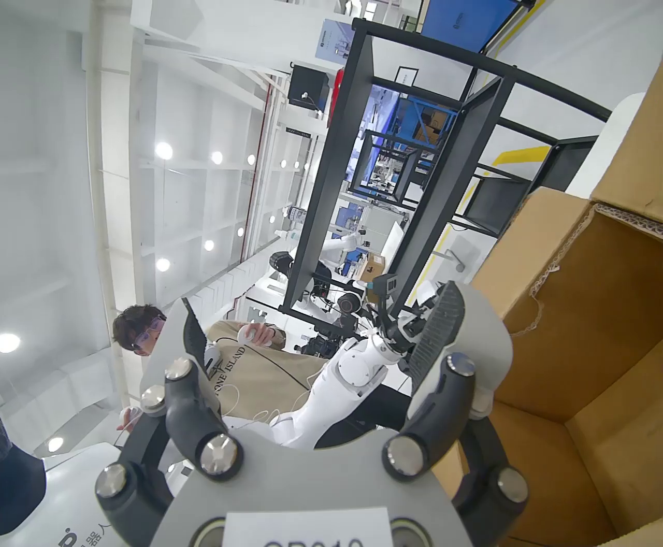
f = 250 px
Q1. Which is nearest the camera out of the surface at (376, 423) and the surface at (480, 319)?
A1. surface at (480, 319)

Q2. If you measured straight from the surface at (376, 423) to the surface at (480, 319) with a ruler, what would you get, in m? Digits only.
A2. 0.917

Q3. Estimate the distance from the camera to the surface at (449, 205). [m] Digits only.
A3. 0.611

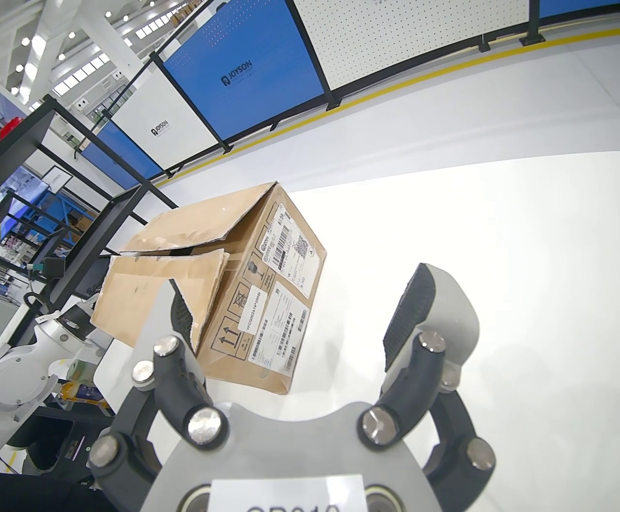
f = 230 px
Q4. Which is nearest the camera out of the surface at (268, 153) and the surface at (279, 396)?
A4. surface at (279, 396)

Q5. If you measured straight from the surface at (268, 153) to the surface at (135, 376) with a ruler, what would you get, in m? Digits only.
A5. 2.483

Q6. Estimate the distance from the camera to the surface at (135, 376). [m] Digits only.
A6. 0.076

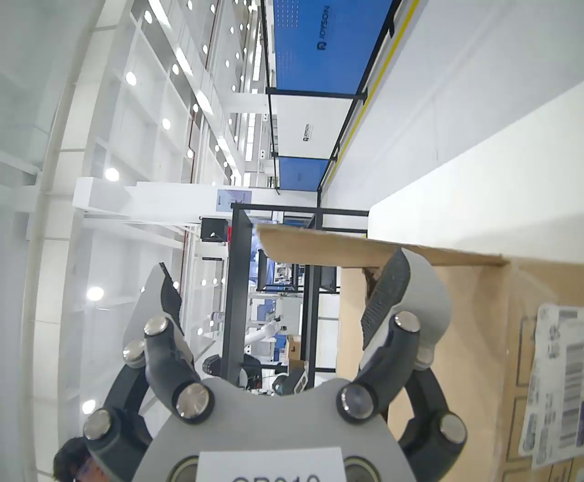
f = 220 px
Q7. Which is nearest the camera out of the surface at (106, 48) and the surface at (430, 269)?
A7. surface at (430, 269)

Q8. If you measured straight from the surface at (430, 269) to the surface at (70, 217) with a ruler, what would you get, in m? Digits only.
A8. 4.193

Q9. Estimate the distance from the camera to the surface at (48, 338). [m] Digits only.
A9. 2.779

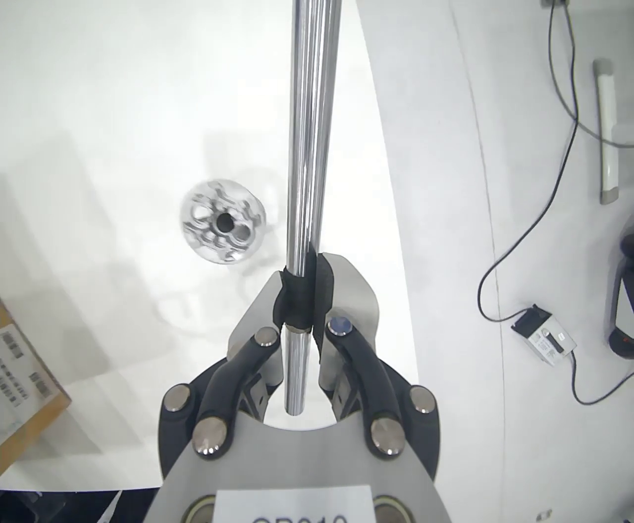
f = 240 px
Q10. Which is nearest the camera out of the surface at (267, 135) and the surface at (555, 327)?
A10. surface at (267, 135)

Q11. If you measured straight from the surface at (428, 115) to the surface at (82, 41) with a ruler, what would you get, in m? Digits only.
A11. 0.837

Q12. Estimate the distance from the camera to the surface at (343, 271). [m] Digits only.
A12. 0.106

